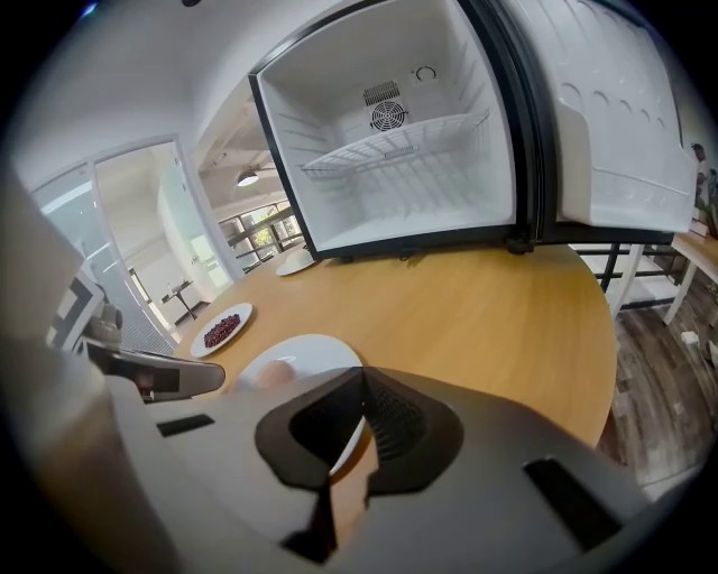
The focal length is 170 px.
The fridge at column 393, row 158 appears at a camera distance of 14.6 inches.
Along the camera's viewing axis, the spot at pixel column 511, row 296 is 6.1 inches out.
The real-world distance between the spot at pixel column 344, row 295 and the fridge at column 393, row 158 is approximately 14.6 inches.
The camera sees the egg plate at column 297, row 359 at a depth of 6.4 inches.
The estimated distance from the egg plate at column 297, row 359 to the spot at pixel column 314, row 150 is 16.7 inches.
